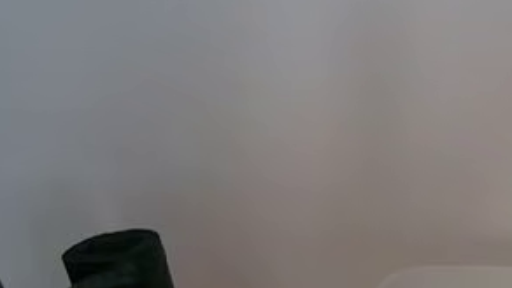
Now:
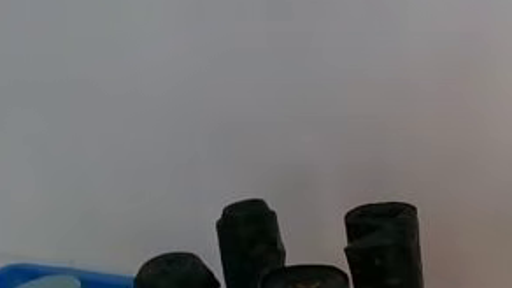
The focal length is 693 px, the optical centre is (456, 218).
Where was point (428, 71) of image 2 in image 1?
[198, 61]
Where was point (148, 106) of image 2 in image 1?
out of view
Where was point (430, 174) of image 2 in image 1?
[219, 183]
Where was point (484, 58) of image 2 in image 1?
[261, 43]
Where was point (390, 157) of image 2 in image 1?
[169, 165]
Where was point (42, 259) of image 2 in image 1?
out of view
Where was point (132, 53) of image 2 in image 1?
out of view
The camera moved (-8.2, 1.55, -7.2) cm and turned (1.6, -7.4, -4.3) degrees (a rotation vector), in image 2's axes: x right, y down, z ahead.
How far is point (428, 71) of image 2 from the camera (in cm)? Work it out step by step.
In image 1: (198, 61)
Lens distortion: small
Corrected for the turn = (198, 61) rotated by (-1.6, 7.4, 4.3) degrees = (308, 72)
Shift in x = 308 - 428 = -120 px
Pixels from centre = 308 - 456 = -148 px
Depth = (focal length · move right - pixels from centre · move ahead) / shift = (693 · (-8.2) - (-148) · (-7.2)) / (-120) = (-5682.6 - 1065.6) / (-120) = -6748.2 / (-120) = 56.2 cm
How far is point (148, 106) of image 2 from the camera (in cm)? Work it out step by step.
In image 1: out of view, so can't triangulate
Depth by eye ≈ 64.5 cm
